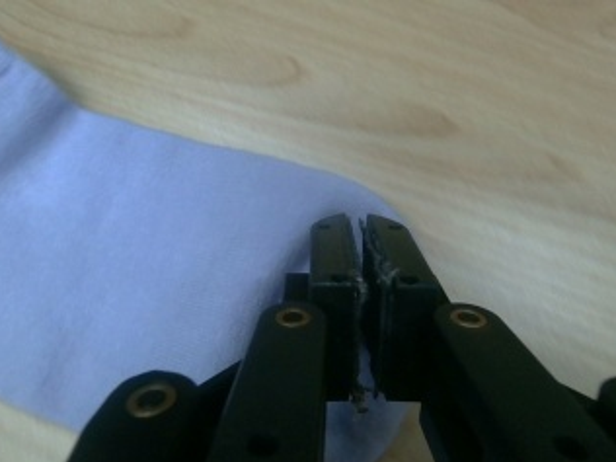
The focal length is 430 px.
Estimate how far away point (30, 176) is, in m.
0.109
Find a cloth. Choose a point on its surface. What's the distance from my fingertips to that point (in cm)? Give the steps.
Where the fingertips would meet: at (346, 258), depth ≈ 11.2 cm
Cloth: at (106, 236), depth ≈ 9.9 cm
Forward = object depth - fingertip depth = 9.9 - 11.2 = -1.3 cm
Right of the fingertips ≈ -5.7 cm
Down from the fingertips ≈ -0.6 cm
Total distance = sqrt(forward^2 + right^2 + down^2) = sqrt((-1.3)^2 + (-5.7)^2 + (-0.6)^2) = 5.9 cm
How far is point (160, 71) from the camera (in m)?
0.136
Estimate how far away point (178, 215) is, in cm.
10.0
